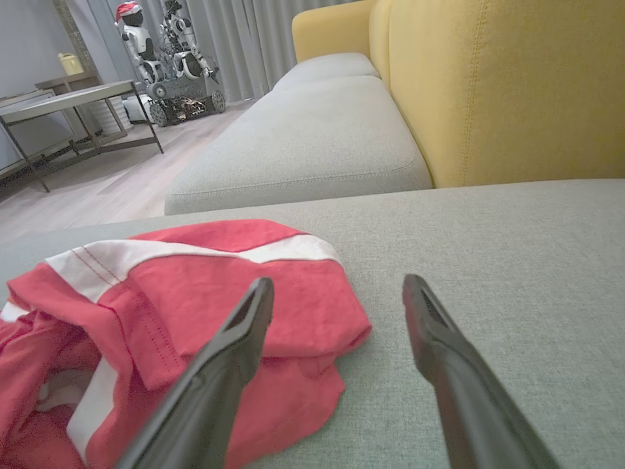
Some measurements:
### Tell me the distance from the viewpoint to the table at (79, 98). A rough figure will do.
1.9 metres

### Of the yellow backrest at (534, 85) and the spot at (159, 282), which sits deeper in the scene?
the yellow backrest at (534, 85)

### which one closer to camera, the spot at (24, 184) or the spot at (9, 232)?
the spot at (9, 232)

